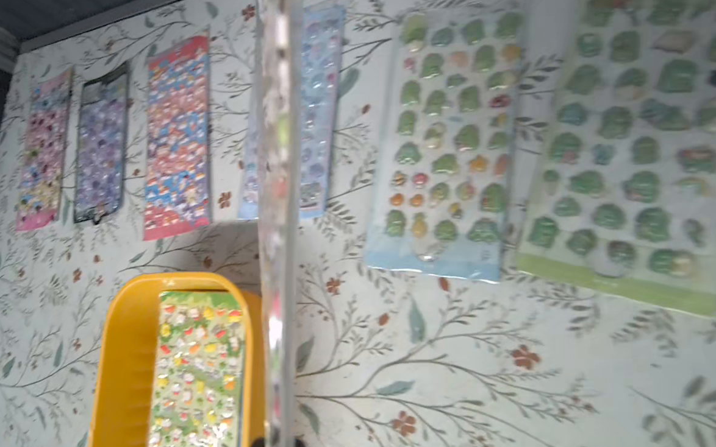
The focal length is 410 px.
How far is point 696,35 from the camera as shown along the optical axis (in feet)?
0.949

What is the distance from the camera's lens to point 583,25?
12.23 inches

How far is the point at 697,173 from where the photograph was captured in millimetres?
274

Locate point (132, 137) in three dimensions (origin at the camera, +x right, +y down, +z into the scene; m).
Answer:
(-0.276, -0.099, 0.461)

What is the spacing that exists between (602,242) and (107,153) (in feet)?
1.670

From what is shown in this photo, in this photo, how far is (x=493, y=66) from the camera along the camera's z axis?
1.073 ft

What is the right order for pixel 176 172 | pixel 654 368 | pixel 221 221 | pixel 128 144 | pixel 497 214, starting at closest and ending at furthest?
pixel 654 368, pixel 497 214, pixel 221 221, pixel 176 172, pixel 128 144

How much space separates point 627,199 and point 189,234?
35.5cm

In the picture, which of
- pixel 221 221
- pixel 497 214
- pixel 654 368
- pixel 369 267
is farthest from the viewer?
pixel 221 221

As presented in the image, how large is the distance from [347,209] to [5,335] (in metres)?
0.516

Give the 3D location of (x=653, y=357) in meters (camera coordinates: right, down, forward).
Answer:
(0.161, 0.071, 0.264)

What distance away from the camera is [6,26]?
611 millimetres

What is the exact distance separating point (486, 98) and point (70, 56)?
582mm

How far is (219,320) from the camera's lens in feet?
1.117

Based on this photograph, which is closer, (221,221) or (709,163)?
(709,163)

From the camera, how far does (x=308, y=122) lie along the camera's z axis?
0.373 meters

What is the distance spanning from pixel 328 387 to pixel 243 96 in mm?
274

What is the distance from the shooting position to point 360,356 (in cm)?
31.8

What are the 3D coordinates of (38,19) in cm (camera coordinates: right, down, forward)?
(-52.0, -31.2, 58.9)

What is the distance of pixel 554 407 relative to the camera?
0.273m

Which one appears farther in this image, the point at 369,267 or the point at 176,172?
the point at 176,172

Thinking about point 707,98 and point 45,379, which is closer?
point 707,98

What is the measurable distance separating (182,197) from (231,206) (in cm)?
6.8
